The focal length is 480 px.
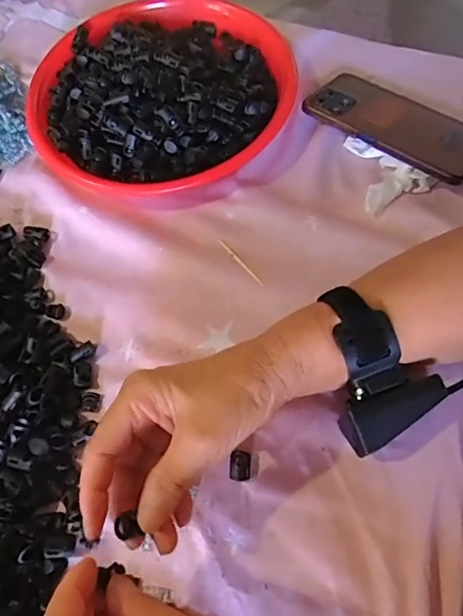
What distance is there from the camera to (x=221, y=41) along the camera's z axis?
503 millimetres

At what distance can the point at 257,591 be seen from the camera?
308 mm

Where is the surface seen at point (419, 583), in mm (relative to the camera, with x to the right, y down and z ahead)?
(116, 170, 300)

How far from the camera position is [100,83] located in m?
0.44

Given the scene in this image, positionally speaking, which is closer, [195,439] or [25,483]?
[195,439]

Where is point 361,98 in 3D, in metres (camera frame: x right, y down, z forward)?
(0.122, -0.197, 0.444)

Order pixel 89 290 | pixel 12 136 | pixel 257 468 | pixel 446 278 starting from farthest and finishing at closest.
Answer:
pixel 12 136, pixel 89 290, pixel 257 468, pixel 446 278

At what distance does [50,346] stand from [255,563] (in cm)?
21.4

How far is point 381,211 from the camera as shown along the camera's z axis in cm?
40.1

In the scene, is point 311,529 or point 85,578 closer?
point 85,578

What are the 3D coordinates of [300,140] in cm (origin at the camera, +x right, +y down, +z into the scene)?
(6.5, -15.8, 44.7)

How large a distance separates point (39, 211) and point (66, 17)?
0.901ft

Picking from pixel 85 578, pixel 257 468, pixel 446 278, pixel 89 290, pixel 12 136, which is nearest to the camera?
pixel 85 578

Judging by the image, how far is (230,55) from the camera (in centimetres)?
48.6

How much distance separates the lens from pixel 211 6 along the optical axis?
0.50 m

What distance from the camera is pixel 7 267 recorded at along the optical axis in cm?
40.7

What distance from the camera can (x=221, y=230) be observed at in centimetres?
41.3

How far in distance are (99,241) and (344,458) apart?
10.44 inches

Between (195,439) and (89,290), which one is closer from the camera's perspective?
(195,439)

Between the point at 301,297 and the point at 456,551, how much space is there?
0.20m

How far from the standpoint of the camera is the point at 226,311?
383mm

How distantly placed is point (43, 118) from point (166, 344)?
0.851 feet

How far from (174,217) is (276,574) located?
0.28m
